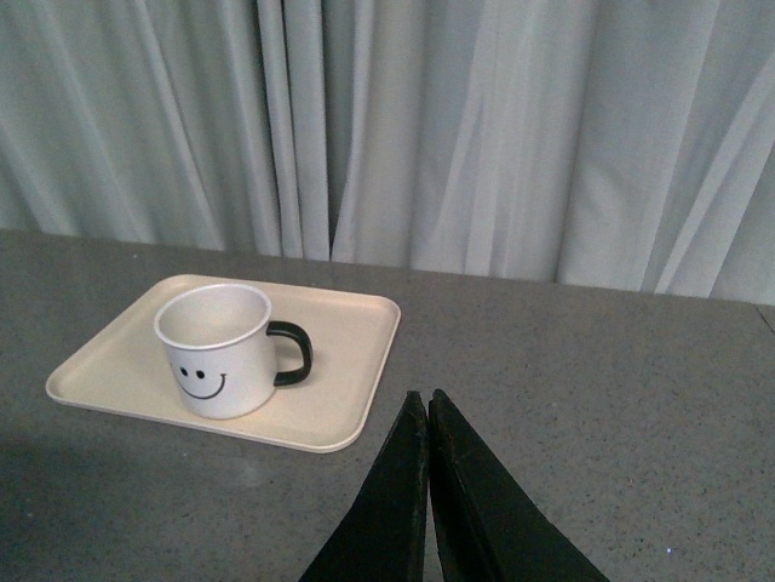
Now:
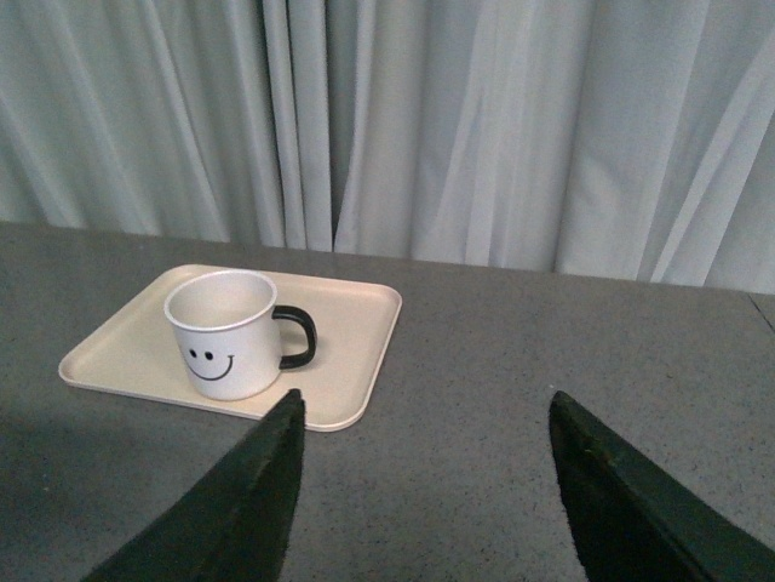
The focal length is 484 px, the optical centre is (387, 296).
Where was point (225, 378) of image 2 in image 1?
[218, 397]
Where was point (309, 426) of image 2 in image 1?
[304, 447]
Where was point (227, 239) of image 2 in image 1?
[222, 247]
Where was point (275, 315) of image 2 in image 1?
[269, 332]
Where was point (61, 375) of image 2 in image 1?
[48, 392]
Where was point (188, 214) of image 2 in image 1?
[182, 221]
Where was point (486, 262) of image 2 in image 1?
[486, 272]
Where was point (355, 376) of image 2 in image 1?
[352, 393]
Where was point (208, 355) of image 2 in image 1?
[200, 374]
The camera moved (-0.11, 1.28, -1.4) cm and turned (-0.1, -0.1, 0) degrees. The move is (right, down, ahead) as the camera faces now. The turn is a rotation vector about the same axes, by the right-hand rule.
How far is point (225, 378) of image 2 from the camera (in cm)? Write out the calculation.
Match in image 1: (218, 397)
Lens distortion: small
With the camera's turn undone = (218, 397) rotated by (0.1, 0.1, 0) degrees = (219, 396)
Disparity in y = 396 - 378 = 18 px
Pixels from centre = 396 - 296 = 100 px
Depth = (focal length × move down - pixels from centre × move ahead) / disparity = (484 × 1.28 - 100 × (-1.4)) / 18 = (619.52 - (-140)) / 18 = 759.52 / 18 = 42.2 cm
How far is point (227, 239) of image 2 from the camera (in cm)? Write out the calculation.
Match in image 1: (222, 247)
Lens distortion: small
With the camera's turn undone = (222, 247) rotated by (0.1, 0.1, 0) degrees = (223, 246)
Disparity in y = 246 - 239 = 7 px, too small to triangulate
Depth ≈ 72.6 cm
